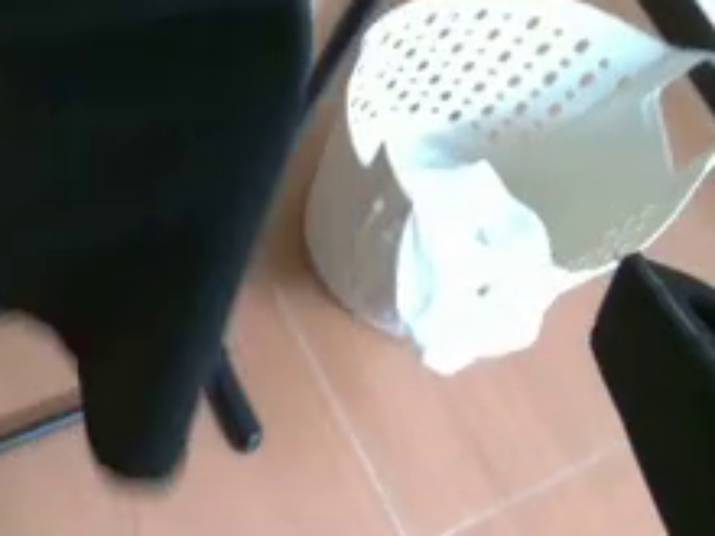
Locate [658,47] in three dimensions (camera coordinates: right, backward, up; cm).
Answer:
(35.8, -142.9, 26.7)

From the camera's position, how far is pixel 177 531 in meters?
1.291

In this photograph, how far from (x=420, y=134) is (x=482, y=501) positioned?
0.544 metres

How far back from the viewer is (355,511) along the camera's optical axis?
4.539 ft

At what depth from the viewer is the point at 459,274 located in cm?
118.5

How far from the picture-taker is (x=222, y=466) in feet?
4.427

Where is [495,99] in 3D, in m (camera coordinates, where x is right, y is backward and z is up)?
(0.182, -1.563, 0.230)

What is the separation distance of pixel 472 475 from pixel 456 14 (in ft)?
1.972

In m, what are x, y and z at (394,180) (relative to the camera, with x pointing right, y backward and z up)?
(0.036, -1.216, 0.094)

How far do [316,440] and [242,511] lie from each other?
0.145 m

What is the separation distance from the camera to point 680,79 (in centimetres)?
153.5

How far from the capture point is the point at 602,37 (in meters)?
1.454

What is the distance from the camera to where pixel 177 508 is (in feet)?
4.265

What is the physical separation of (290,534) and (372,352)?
290 mm

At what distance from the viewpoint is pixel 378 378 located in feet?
4.867

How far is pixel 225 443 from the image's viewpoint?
1.365 meters
